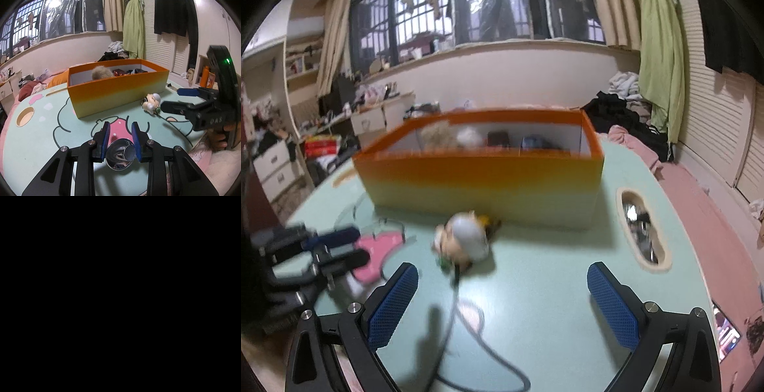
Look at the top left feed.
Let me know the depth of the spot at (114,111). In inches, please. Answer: 7.3 in.
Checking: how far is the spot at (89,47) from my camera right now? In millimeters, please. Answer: 1229 mm.
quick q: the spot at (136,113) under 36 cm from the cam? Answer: Yes.
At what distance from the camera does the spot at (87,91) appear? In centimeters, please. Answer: 14.1 cm.
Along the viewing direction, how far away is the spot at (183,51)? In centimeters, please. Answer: 69.7 cm.
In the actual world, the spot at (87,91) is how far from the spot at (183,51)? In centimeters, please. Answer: 104.6 cm.
